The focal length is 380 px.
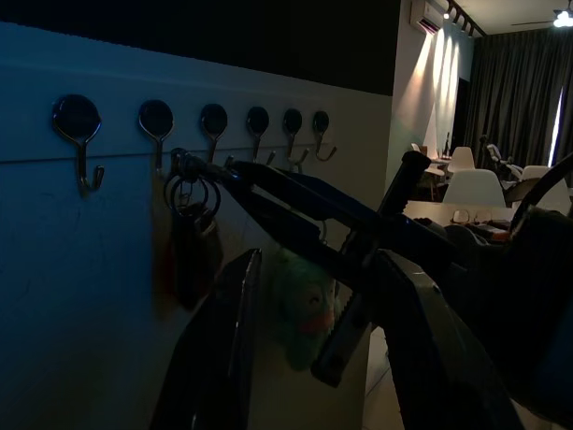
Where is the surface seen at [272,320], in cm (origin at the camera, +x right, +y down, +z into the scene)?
(-1.2, 9.1, 32.0)

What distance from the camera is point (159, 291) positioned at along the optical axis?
0.227m

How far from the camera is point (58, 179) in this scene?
0.572 feet

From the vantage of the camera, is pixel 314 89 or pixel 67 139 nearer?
pixel 67 139

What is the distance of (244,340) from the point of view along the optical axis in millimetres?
76

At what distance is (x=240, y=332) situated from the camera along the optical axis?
0.245ft

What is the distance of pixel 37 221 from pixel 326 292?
0.719 ft

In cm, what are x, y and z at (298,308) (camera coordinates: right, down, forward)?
(1.0, 7.7, 30.7)

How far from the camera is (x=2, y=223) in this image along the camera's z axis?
15.9 centimetres

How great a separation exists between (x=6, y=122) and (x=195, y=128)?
0.333 feet

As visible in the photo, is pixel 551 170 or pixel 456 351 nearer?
pixel 456 351

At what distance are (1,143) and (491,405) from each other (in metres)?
0.191

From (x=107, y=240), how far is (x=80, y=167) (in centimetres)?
4.0

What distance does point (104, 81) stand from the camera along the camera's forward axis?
186 mm

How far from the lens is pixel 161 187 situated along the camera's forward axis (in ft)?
0.718

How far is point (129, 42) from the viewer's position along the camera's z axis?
0.647ft

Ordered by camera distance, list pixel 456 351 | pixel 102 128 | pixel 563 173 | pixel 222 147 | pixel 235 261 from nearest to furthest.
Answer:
pixel 456 351, pixel 235 261, pixel 563 173, pixel 102 128, pixel 222 147

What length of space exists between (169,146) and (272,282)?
5.96 inches

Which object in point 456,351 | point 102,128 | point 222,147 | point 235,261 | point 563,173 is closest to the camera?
point 456,351

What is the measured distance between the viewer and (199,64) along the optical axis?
23.5cm

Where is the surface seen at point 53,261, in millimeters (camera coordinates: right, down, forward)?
(-112, 22, 178)
